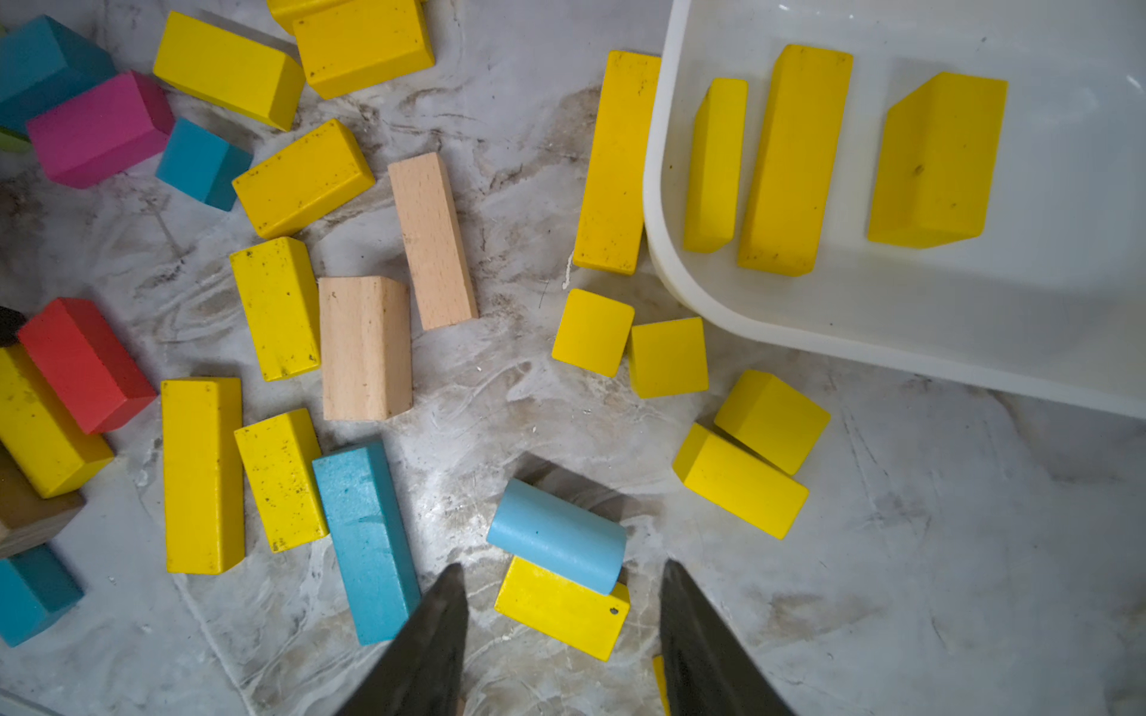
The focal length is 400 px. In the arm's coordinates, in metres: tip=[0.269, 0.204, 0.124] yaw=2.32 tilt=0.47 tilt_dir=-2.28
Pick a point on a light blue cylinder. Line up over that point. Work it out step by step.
Light blue cylinder: pixel (557, 537)
Spot straight below the gripper: (579, 464)
Gap right in the image ≈ -0.009 m
Gap up in the image ≈ -0.023 m
Image right, in the arm's axes = (cos(yaw), sin(yaw)) = (cos(2.32), sin(2.32)) = (-0.681, 0.732)
Image up, in the arm's axes = (-sin(yaw), cos(yaw)) = (-0.732, -0.681)
Move = gap right × image right + gap up × image up = -0.009 × (-0.681, 0.732) + (-0.023) × (-0.732, -0.681) = (0.023, 0.009) m
Goal = tip + move = (0.269, 0.204) + (0.023, 0.009) = (0.292, 0.213) m
Distance to move = √(0.023² + 0.009²) = 0.025 m
Already lined up (within 0.02 m)? 0.025 ≥ 0.02, so no
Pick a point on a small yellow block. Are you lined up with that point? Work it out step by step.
Small yellow block: pixel (558, 611)
Spot straight below the gripper: (579, 464)
Gap right in the image ≈ -0.009 m
Gap up in the image ≈ -0.063 m
Image right, in the arm's axes = (cos(yaw), sin(yaw)) = (cos(2.32), sin(2.32)) = (-0.681, 0.732)
Image up, in the arm's axes = (-sin(yaw), cos(yaw)) = (-0.732, -0.681)
Move = gap right × image right + gap up × image up = -0.009 × (-0.681, 0.732) + (-0.063) × (-0.732, -0.681) = (0.052, 0.036) m
Goal = tip + move = (0.269, 0.204) + (0.052, 0.036) = (0.321, 0.240) m
Distance to move = √(0.052² + 0.036²) = 0.063 m
Lined up (within 0.02 m)? 0.063 ≥ 0.02, so no
